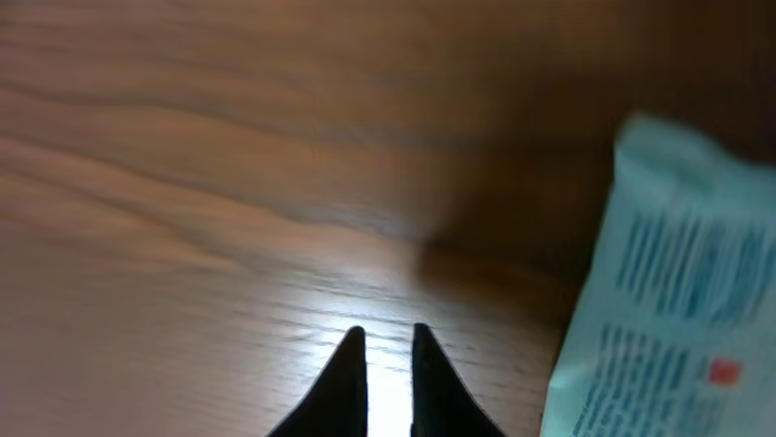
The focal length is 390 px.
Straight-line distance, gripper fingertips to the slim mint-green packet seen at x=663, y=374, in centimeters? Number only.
7.7

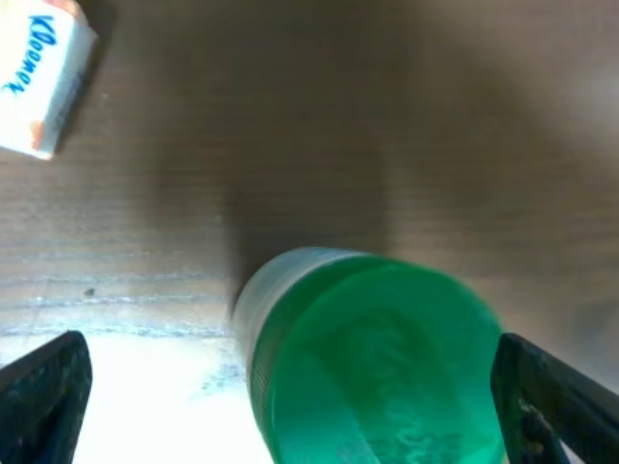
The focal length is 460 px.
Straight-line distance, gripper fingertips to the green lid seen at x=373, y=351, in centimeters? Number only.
2.1

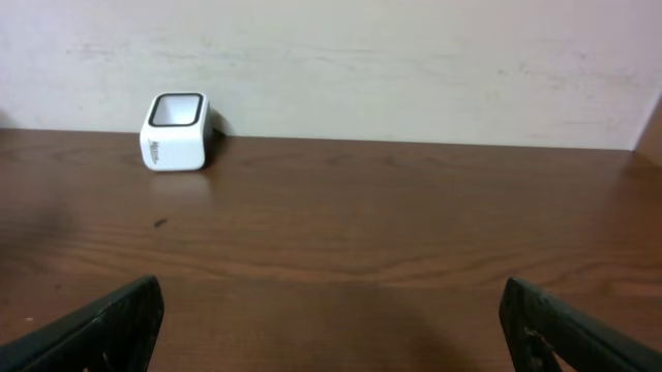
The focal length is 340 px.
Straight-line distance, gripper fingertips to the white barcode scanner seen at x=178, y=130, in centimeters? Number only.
44.8

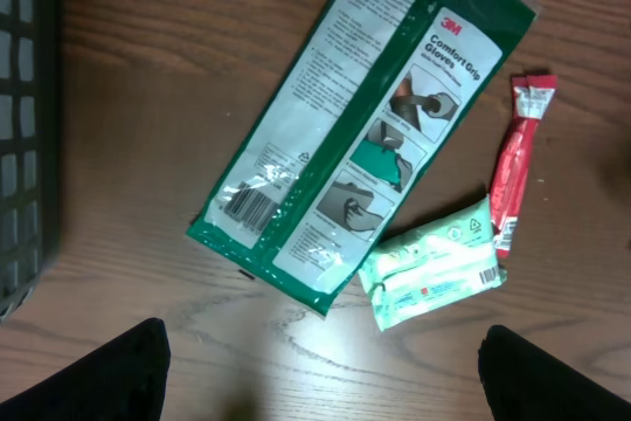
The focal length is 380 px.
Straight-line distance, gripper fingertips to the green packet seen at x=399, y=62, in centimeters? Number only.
24.4

